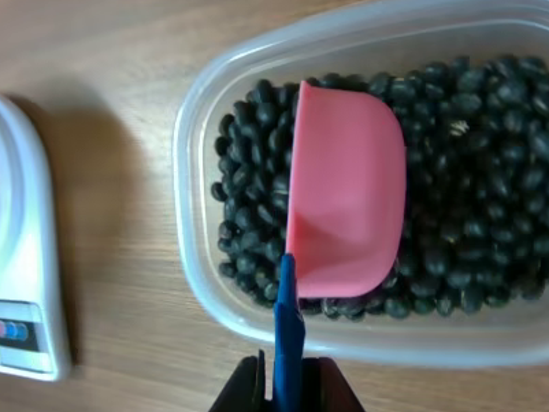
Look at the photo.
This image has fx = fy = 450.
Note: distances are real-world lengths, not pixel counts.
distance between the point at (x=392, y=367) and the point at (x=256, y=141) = 5.2 in
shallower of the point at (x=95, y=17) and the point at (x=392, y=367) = the point at (x=392, y=367)
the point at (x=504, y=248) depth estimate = 6.0 in
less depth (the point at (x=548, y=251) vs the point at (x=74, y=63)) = the point at (x=548, y=251)
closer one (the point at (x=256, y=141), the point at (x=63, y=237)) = the point at (x=256, y=141)
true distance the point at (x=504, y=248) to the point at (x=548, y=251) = 0.5 in
